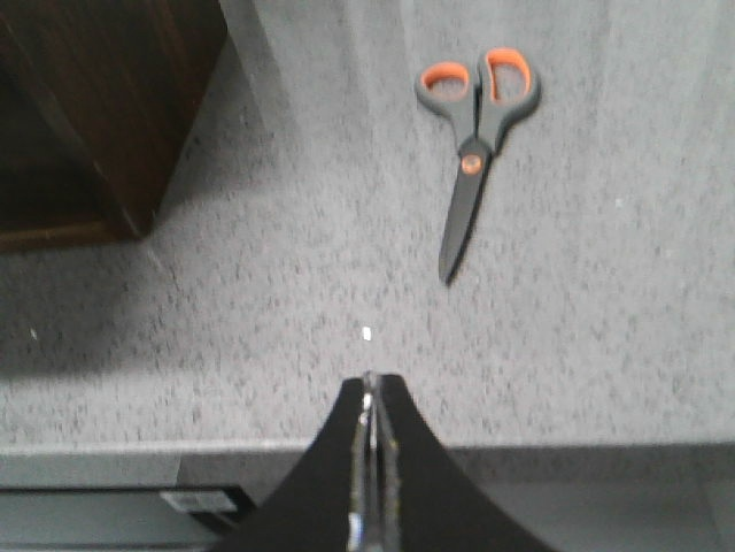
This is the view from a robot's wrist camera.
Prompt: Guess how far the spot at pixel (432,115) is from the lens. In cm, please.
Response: Close to 37.0 centimeters.

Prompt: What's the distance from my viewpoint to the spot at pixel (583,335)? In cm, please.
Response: About 24.3 centimeters.

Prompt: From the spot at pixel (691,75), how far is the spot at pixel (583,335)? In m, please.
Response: It's about 0.211 meters.

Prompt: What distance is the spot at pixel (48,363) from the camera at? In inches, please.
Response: The depth is 11.2 inches.

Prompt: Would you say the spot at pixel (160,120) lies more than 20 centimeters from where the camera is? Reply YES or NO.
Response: YES

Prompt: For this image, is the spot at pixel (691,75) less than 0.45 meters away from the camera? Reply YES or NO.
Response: YES

